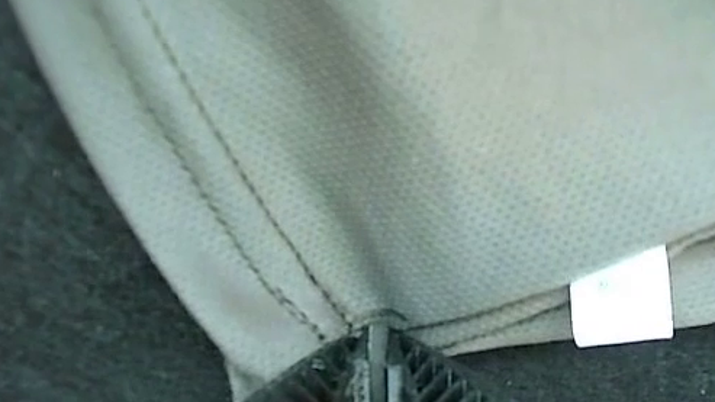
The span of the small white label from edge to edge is 1.0 inches.
